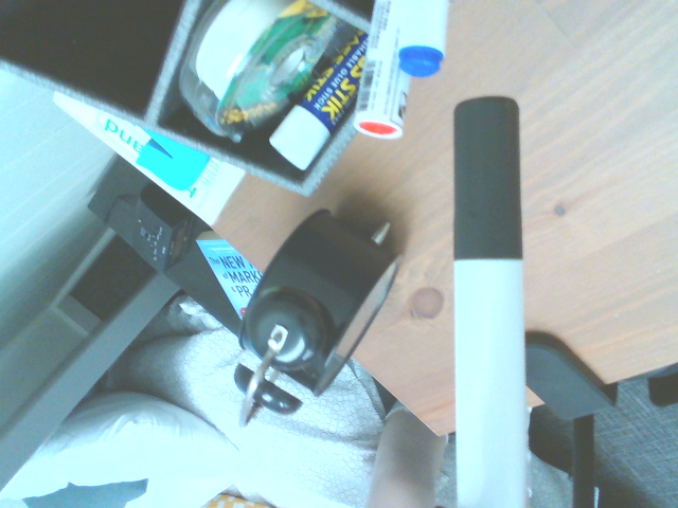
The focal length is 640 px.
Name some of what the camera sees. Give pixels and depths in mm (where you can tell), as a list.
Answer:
- marker (489, 340)
- holder (64, 80): 253 mm

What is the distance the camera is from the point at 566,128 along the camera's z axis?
30.0cm

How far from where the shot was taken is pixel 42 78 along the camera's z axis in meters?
0.25

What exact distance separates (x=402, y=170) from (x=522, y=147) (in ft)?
0.21

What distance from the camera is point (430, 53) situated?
199mm

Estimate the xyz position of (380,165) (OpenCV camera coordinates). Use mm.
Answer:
(22, -46, 351)

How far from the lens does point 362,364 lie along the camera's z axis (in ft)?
1.52

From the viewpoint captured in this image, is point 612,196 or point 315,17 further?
point 612,196

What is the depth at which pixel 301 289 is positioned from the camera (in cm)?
31.7

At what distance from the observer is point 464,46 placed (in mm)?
295

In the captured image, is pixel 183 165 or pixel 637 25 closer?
pixel 637 25

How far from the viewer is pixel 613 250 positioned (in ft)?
1.09

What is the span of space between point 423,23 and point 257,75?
0.235ft

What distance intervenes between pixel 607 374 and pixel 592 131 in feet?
0.54

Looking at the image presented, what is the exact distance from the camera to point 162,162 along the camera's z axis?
0.40m

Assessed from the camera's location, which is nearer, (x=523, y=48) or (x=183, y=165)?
(x=523, y=48)

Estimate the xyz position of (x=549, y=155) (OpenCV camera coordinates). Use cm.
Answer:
(10.1, -4.5, 31.2)

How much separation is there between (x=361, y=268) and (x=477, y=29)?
126 mm
